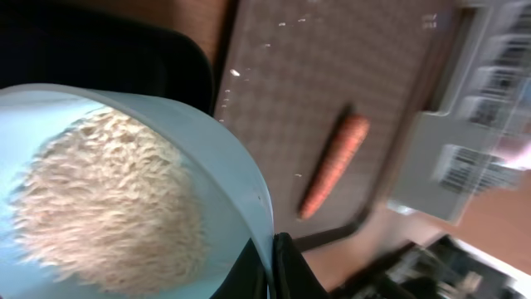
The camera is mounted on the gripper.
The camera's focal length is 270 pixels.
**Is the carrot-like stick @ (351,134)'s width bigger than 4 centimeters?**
No

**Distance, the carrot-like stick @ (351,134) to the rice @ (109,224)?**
22.4 centimeters or so.

